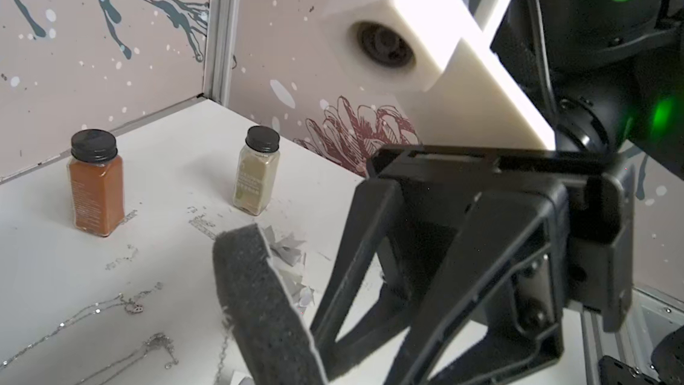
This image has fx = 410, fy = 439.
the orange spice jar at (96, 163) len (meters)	0.110
